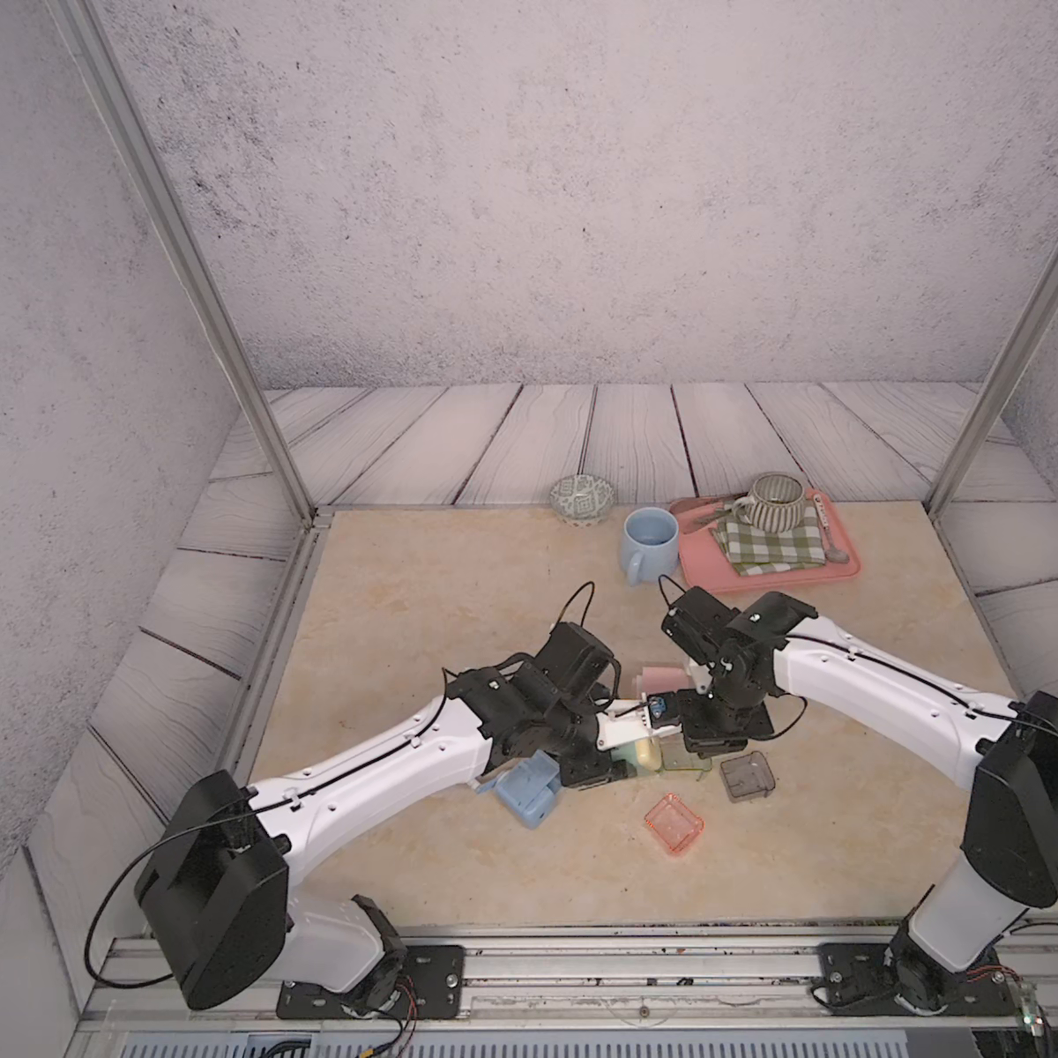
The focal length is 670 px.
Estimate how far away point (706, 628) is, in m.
0.675
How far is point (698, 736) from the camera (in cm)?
72.6
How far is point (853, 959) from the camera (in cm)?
75.4
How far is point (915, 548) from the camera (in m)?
1.178
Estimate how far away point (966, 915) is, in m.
0.568
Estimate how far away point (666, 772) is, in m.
0.787
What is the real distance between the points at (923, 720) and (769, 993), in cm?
44.7
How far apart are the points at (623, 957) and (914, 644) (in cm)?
63.9
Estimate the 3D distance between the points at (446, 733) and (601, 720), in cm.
21.5
